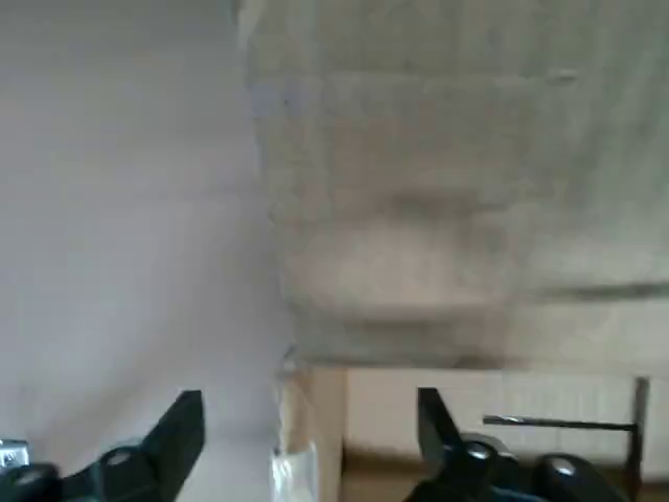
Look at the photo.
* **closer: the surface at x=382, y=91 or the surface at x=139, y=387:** The surface at x=382, y=91.
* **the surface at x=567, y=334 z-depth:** 12cm.
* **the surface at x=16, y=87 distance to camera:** 35cm.
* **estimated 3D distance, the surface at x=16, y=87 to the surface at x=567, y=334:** 45cm.
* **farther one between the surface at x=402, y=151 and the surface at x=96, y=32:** The surface at x=96, y=32.
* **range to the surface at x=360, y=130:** 11cm.
